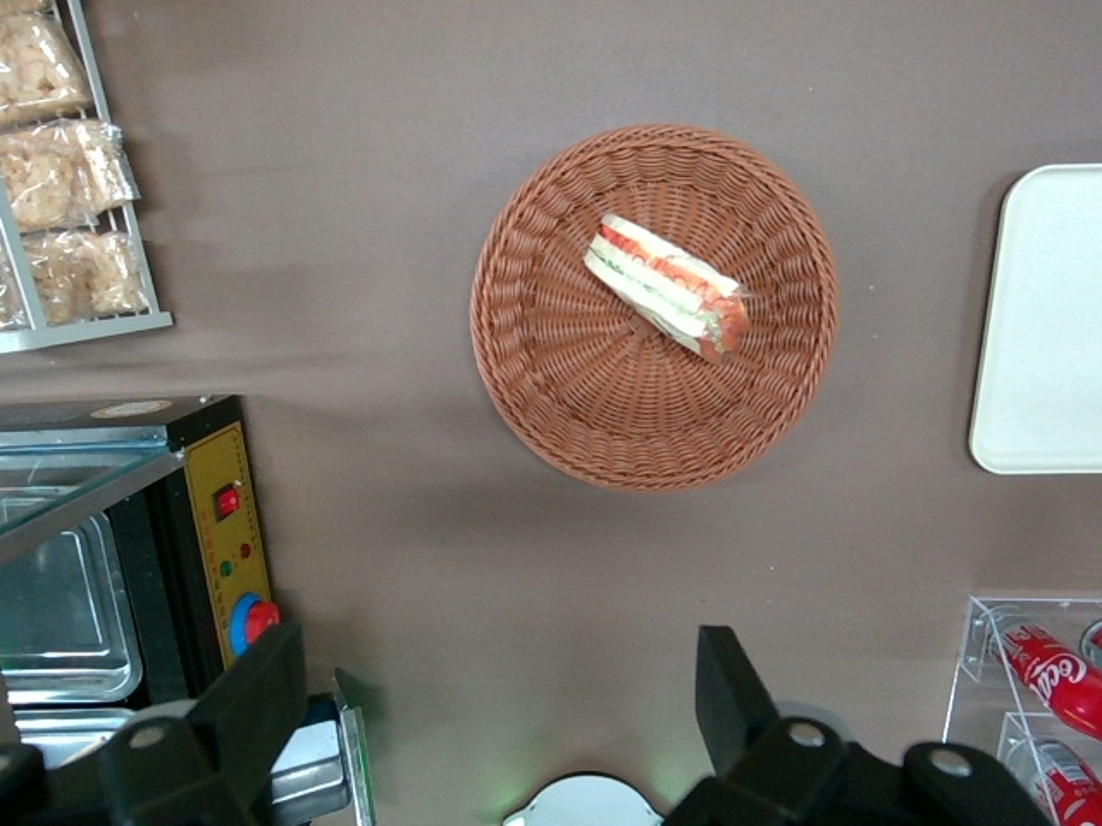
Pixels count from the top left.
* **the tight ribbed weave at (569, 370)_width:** 29.2 cm
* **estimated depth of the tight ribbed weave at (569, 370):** 59.3 cm
